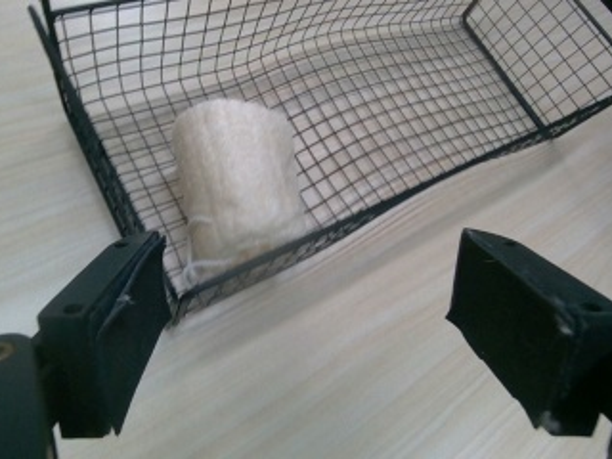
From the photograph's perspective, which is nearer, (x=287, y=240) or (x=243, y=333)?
(x=287, y=240)

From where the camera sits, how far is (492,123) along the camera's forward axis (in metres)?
0.370

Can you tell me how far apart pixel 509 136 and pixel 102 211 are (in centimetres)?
33.2

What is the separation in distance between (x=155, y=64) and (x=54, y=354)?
25.4 cm

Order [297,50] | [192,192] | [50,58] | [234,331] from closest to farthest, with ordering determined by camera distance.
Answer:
1. [50,58]
2. [192,192]
3. [234,331]
4. [297,50]

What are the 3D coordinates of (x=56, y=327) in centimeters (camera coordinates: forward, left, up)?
(6.1, 3.9, -1.5)

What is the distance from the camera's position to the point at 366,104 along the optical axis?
1.077ft

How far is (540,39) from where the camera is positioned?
43.2cm

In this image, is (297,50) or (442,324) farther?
(297,50)

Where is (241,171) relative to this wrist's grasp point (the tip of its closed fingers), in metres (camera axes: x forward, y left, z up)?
(0.081, 0.030, 0.035)

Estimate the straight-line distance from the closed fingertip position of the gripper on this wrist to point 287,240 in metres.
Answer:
0.085

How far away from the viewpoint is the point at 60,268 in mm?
207

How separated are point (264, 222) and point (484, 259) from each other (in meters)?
0.117

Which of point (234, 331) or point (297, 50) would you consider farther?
point (297, 50)

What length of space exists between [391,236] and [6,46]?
273mm

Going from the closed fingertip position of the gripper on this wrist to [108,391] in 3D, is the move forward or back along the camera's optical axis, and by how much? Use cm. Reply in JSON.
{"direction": "back", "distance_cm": 4.7}

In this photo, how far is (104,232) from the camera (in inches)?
8.73

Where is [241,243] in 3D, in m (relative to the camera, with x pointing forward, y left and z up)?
(0.192, 0.030, -0.007)

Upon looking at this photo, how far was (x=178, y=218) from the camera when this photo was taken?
0.788 feet

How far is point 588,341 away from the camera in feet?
0.225

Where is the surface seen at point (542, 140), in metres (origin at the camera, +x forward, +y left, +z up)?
(0.382, -0.206, 0.078)

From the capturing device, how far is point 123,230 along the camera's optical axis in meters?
0.222

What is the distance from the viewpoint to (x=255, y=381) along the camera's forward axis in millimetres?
223

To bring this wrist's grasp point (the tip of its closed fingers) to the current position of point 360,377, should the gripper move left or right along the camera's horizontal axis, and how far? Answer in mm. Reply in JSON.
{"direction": "right", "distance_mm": 32}

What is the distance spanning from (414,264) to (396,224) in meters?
0.030

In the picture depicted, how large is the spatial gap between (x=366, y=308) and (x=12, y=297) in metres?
0.197

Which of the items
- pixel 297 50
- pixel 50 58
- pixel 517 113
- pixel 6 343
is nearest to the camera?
pixel 6 343
